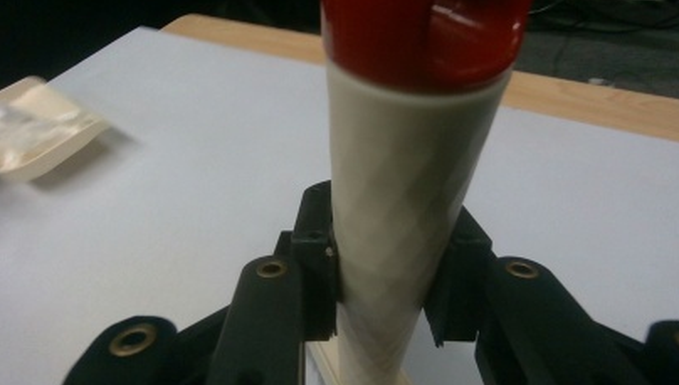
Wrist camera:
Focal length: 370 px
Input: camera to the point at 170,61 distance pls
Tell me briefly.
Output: Around 51.9 cm.
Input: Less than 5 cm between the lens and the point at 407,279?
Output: no
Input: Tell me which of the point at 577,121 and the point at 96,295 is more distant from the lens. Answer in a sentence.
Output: The point at 577,121 is further.
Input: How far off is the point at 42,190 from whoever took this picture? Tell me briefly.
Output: Roughly 37.2 cm.
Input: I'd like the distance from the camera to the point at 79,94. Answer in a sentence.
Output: It's roughly 49.0 cm from the lens.
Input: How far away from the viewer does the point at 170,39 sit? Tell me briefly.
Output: Roughly 56.4 cm.
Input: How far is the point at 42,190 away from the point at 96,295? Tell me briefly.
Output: Somewhere around 16.4 cm.
